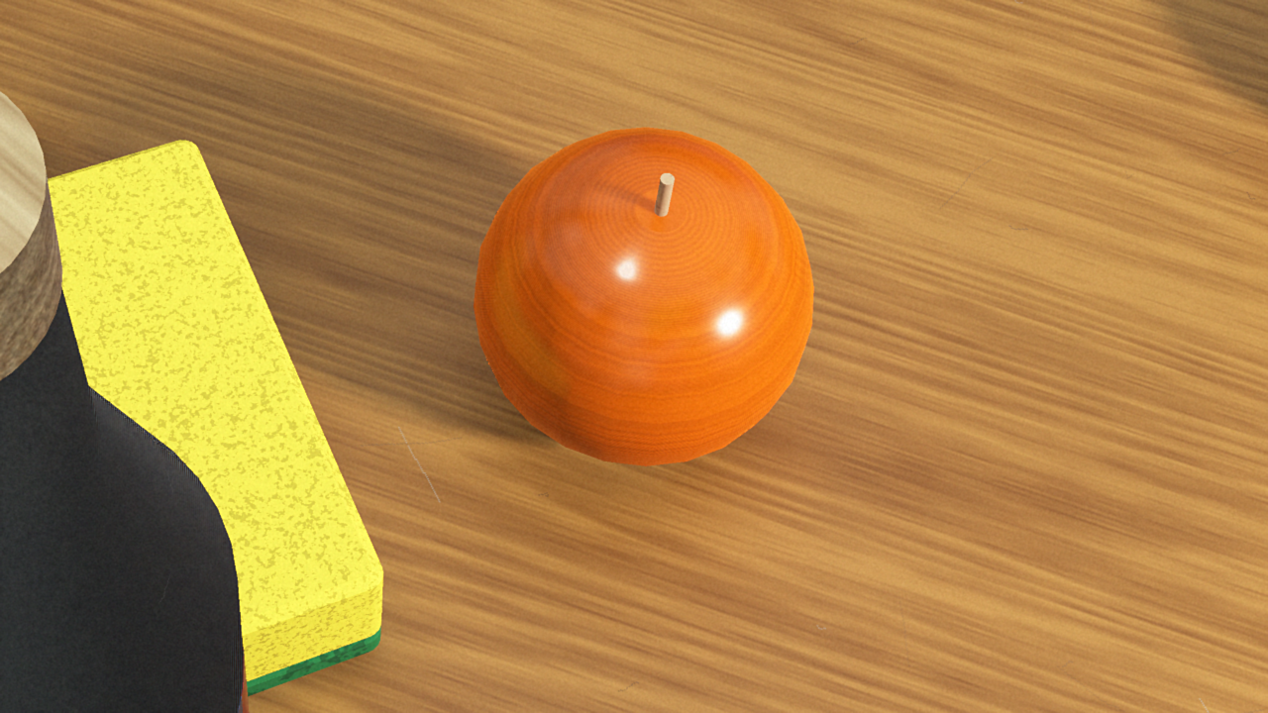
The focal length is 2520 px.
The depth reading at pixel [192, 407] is 46 cm.
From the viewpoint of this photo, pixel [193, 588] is 31 cm away.
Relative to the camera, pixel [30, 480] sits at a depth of 27 cm.
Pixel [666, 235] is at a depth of 45 cm.
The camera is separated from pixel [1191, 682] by 48 cm.
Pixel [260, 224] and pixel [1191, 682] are 21 cm apart.
